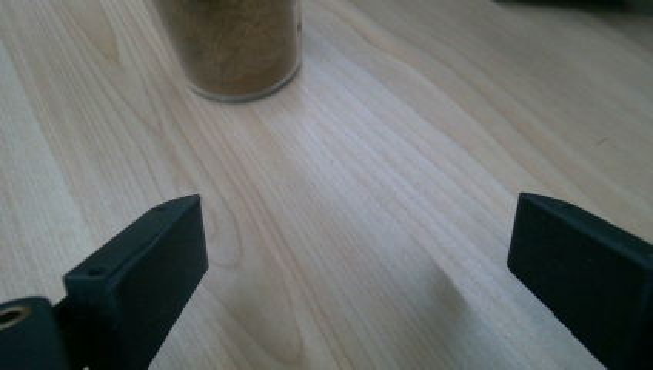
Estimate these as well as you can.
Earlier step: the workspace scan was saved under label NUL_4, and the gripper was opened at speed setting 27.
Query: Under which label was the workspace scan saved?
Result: NUL_4
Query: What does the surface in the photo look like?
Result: Light wood grain
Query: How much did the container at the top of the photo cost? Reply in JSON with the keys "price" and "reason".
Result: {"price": null, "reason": "The photo can't show what the container cost."}
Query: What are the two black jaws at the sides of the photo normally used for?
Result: Gripping objects
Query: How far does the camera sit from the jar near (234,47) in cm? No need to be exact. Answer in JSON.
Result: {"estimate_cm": 11}
